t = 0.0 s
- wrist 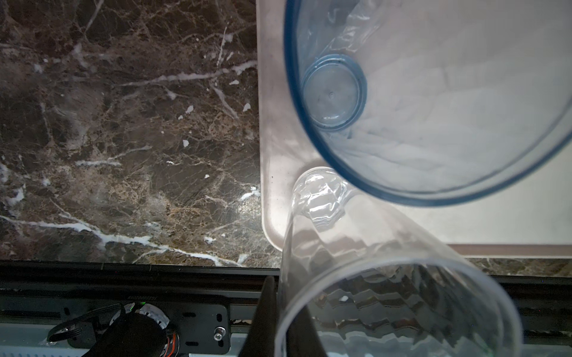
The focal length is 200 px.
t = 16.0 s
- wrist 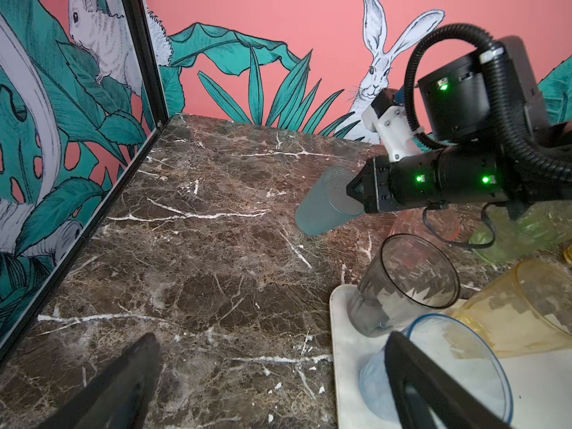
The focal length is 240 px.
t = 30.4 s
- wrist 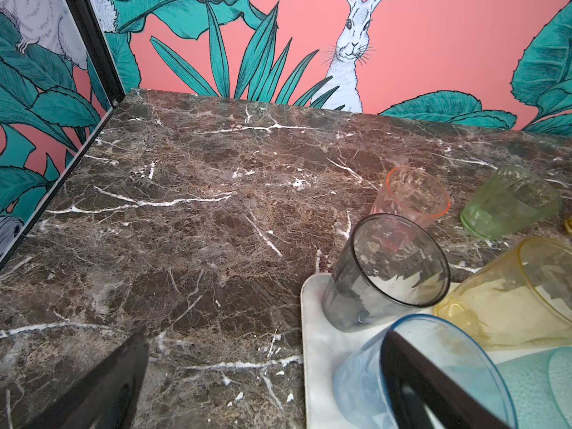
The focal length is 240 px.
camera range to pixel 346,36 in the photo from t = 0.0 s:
6.8 inches
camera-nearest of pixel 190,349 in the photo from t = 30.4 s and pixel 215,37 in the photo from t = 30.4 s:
Pixel 190,349 in the photo from t = 30.4 s
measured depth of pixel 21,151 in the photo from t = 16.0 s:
11.7 inches
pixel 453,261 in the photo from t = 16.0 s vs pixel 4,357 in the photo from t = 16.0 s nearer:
Pixel 4,357 in the photo from t = 16.0 s
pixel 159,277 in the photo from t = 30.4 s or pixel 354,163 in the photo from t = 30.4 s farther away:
Pixel 354,163 in the photo from t = 30.4 s
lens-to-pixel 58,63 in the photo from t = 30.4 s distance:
15.5 inches
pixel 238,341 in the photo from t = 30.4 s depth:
11.4 inches
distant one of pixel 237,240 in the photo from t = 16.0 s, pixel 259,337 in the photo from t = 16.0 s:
Pixel 237,240 in the photo from t = 16.0 s
